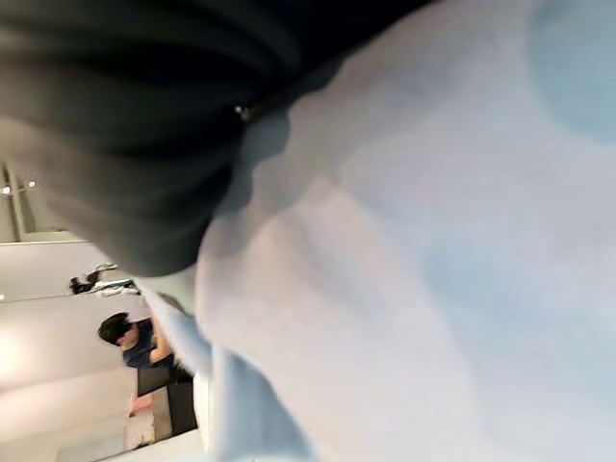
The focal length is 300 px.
**depth from camera for the point at (x=134, y=153)
[m] Return JSON.**
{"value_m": 0.061}

**What's the camera depth reading for the point at (x=329, y=374)? [m] Return JSON.**
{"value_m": 0.076}

**How far is the point at (x=425, y=114) from me, looking through this camera? [m] Return JSON.**
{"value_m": 0.060}

**Depth to the point at (x=138, y=261), please. [m] Return JSON.**
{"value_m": 0.084}

**Please determine how far apart the point at (x=425, y=114) and the point at (x=134, y=153) are. [m] Return JSON.**
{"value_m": 0.059}

